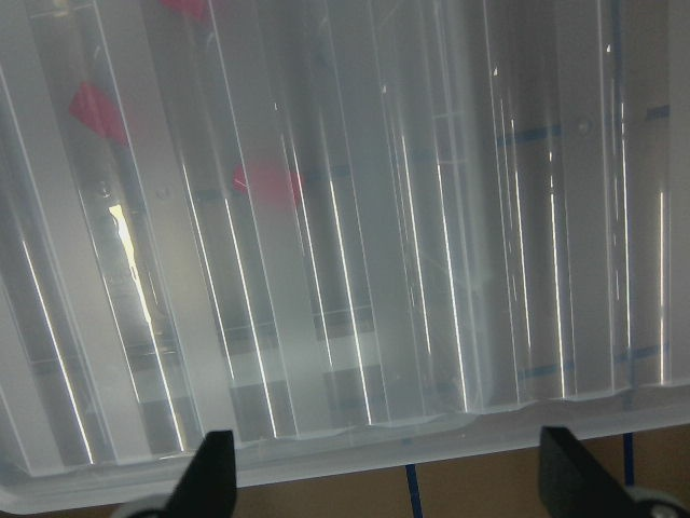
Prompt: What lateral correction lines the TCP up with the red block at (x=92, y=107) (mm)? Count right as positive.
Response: -158

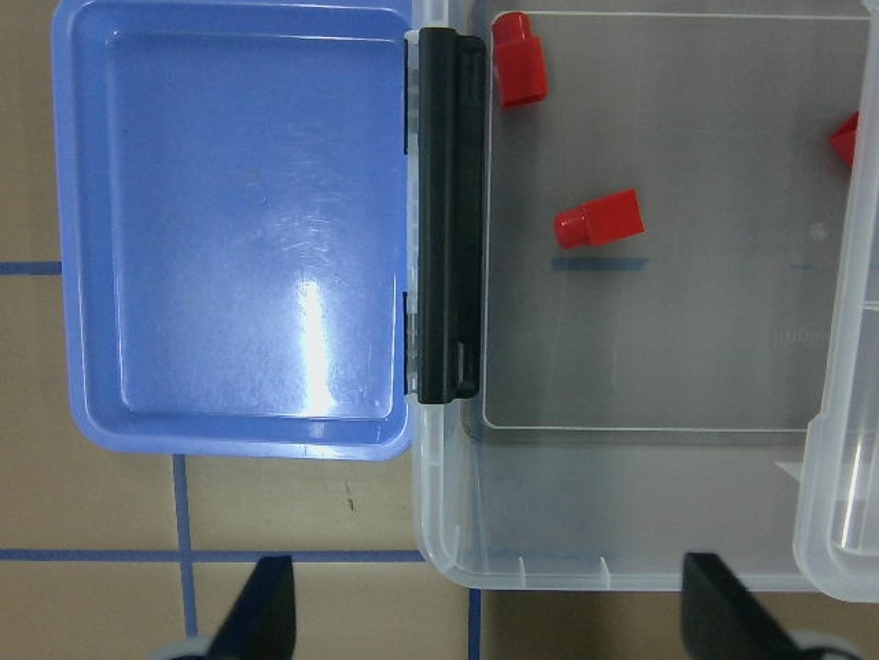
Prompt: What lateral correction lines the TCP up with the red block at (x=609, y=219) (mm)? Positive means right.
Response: +102

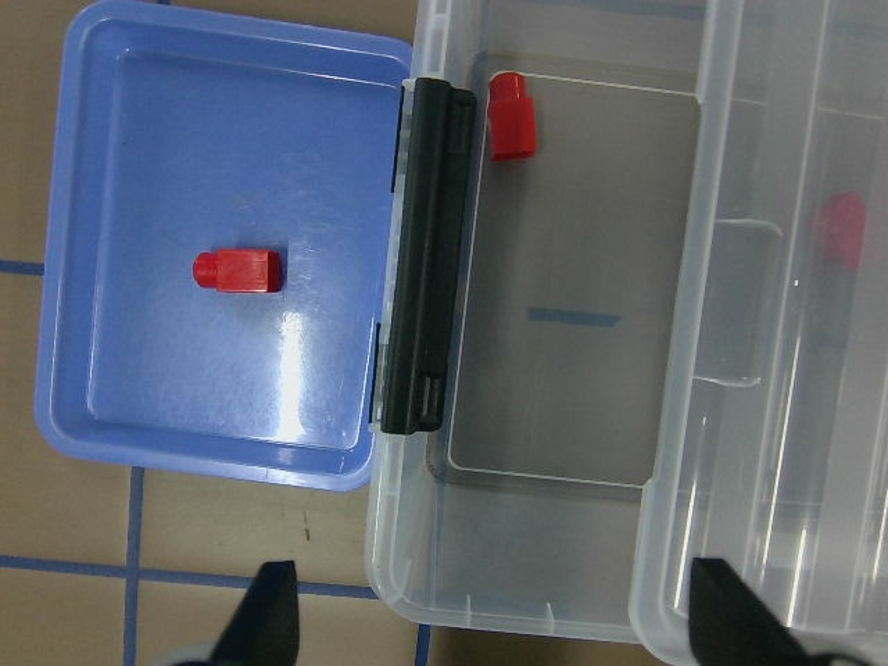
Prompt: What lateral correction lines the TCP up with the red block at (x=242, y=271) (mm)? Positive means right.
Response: -161

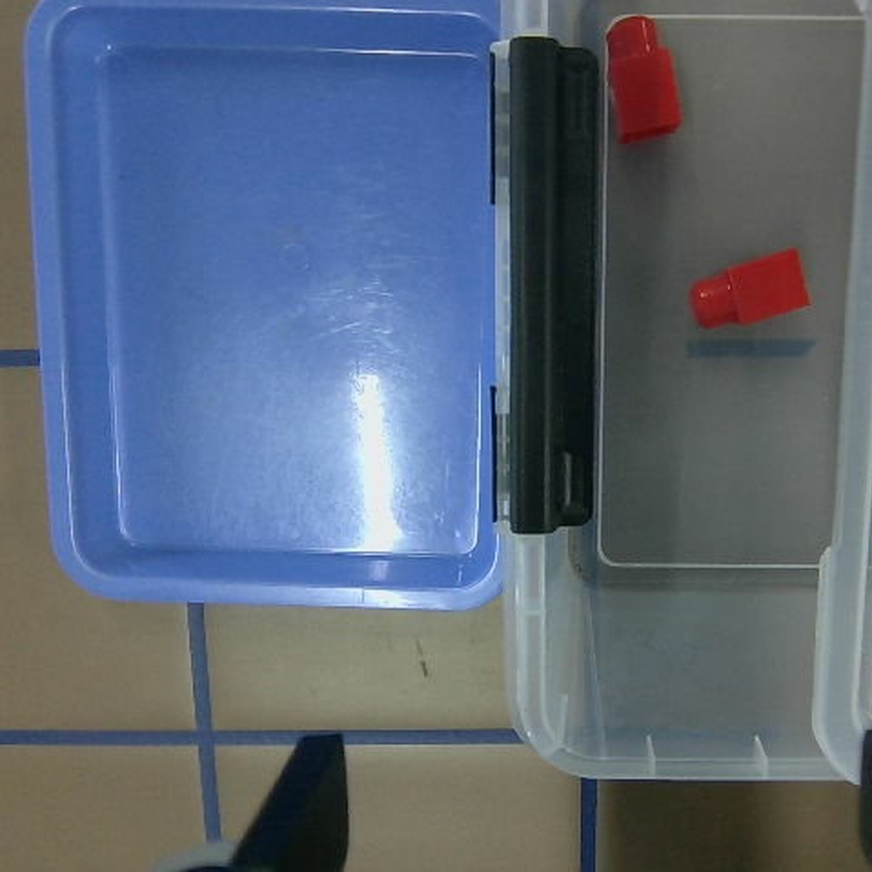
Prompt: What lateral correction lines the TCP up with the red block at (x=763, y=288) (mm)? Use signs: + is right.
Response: +102

